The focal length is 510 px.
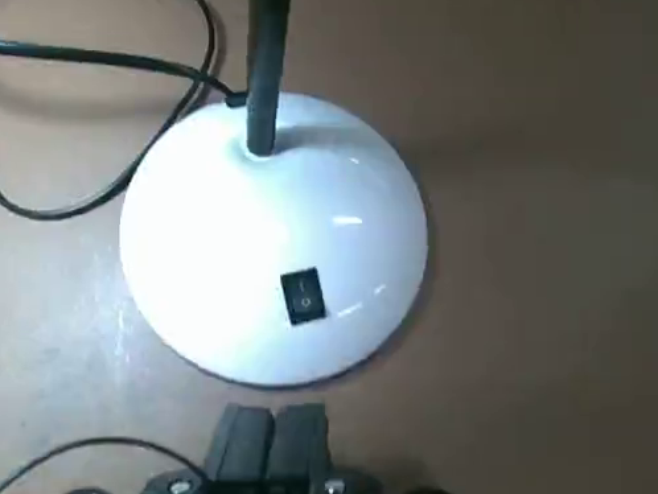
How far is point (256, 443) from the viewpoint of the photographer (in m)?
0.117

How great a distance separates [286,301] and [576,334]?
0.143 metres

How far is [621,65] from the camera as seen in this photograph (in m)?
0.299

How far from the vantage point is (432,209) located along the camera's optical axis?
255mm

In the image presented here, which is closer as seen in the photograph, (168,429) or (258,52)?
(258,52)

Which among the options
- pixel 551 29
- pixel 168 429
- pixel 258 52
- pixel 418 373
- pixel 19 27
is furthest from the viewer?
pixel 551 29

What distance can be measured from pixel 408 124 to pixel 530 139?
66 millimetres

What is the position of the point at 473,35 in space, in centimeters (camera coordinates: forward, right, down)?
(29.1, 8.0, -11.7)

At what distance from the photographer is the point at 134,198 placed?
0.744ft

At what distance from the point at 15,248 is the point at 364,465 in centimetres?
18.0

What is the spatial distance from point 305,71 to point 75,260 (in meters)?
0.147

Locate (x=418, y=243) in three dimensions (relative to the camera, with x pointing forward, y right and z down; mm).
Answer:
(239, 41, -1)

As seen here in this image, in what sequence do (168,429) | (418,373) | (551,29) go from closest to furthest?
(168,429) < (418,373) < (551,29)

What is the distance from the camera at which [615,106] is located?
289 mm

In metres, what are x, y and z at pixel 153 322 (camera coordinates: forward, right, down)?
(0.214, -0.075, 0.032)

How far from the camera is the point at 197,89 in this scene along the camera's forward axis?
254 millimetres

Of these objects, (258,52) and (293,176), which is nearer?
(258,52)

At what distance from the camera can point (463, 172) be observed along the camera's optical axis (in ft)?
0.865

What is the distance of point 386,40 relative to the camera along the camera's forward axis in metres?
0.281

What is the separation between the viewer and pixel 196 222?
0.223 meters

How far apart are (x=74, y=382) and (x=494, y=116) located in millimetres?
241

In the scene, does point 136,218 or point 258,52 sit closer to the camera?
point 258,52

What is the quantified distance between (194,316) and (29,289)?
2.93 inches
